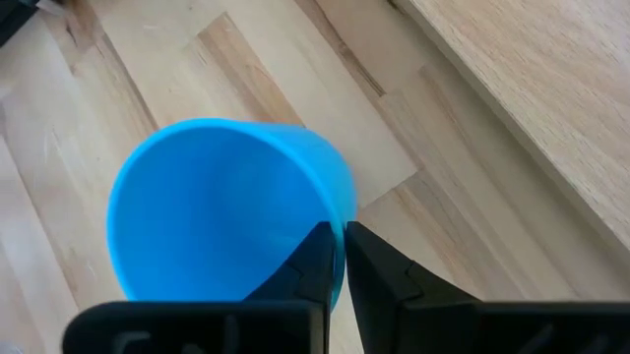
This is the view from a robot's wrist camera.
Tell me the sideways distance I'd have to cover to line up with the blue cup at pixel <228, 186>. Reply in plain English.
To be in line with the blue cup at pixel <228, 186>, the fingertips should slide 0.05m left.
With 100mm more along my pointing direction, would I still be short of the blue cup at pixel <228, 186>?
nope
